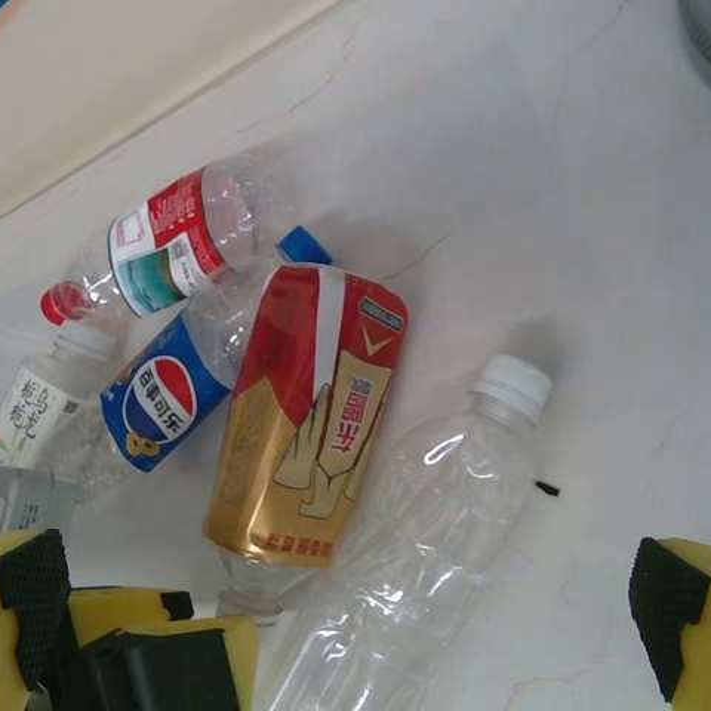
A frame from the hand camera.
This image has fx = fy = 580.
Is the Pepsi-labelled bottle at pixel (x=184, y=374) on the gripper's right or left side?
left
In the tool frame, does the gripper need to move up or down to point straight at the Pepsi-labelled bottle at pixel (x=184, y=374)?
down
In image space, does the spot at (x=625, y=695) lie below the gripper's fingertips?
yes
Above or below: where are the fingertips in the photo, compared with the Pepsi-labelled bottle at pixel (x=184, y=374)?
below
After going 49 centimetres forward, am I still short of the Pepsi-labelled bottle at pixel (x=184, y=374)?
no
